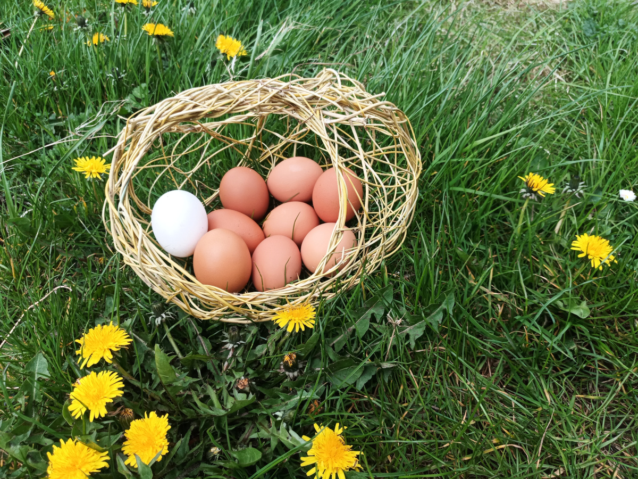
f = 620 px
Find the depth of the yellow dandelion flower at x=101, y=344. I need it in cm.
43.8cm

What's the minimum gripper opening that fits around the brown egg at x=222, y=261? I need it in cm.
4.9cm

The white egg at x=178, y=222: how wide? I need it in cm.
4.8cm

I'd like to know the width of the yellow dandelion flower at x=101, y=344. I need it in cm.
3.7cm

